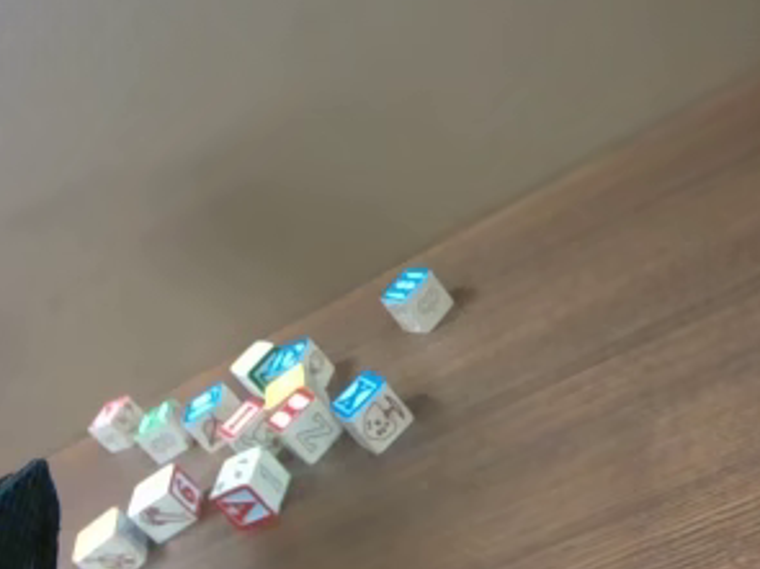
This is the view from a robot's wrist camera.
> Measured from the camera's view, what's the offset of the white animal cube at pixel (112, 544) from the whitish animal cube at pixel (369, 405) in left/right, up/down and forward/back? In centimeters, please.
Left 16.2 cm, down 9.6 cm, forward 4.6 cm
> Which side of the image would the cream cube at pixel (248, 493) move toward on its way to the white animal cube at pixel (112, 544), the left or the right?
Left
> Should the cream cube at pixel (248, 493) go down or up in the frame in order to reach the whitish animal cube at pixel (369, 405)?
Up
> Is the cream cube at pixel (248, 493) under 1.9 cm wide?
No
